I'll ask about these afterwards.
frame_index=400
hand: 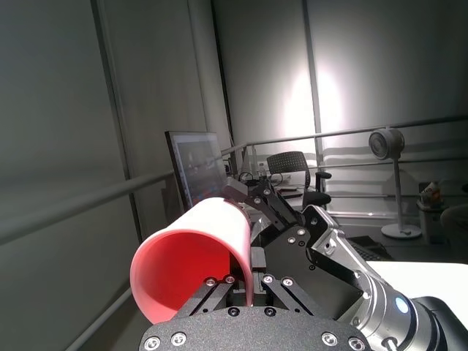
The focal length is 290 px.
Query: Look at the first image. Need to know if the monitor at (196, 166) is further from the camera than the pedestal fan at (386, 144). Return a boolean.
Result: False
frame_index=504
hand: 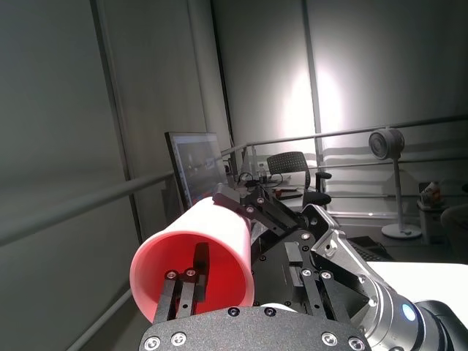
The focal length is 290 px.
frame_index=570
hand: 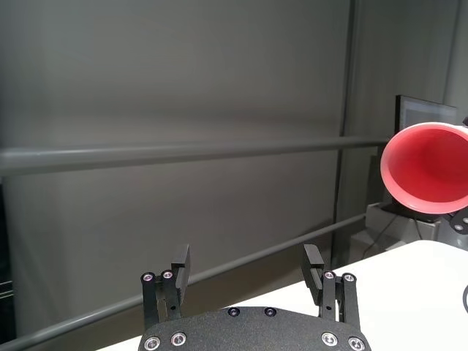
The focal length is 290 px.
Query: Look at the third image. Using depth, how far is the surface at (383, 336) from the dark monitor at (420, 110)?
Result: 1.00m.
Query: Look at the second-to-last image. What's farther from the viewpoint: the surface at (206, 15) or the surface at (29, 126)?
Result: The surface at (206, 15).
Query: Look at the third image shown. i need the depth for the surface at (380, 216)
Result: 1.29m.
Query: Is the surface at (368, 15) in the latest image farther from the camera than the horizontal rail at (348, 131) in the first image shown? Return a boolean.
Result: False
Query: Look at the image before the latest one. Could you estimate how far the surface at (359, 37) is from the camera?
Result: 2.75m.
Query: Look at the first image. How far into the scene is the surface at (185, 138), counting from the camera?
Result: 1.18m.
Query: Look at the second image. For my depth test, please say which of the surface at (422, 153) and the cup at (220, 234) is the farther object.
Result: The surface at (422, 153).
